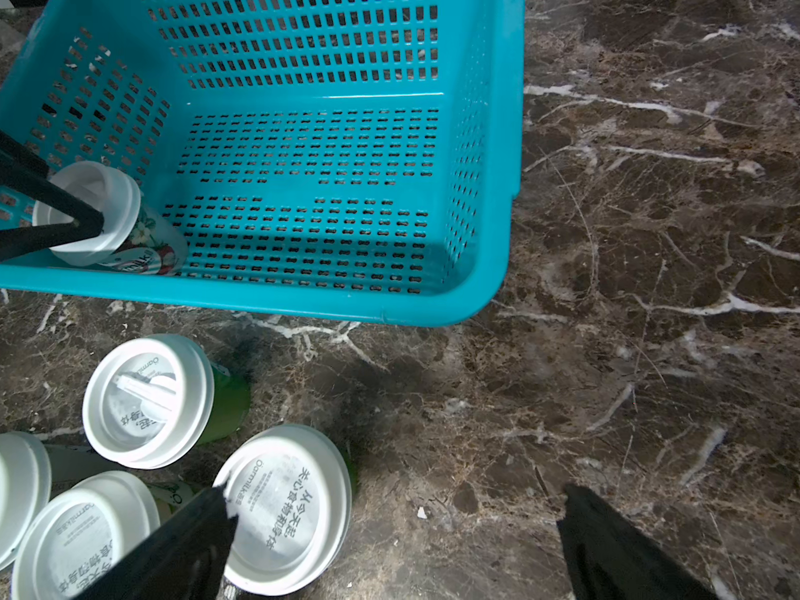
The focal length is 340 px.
wrist cam up-down from the gripper axis to the basket near column 314, row 130 = 8.6cm up
lateral correction for the yogurt cup near column 164, row 401 = left
lateral correction for the basket near column 314, row 130 = left
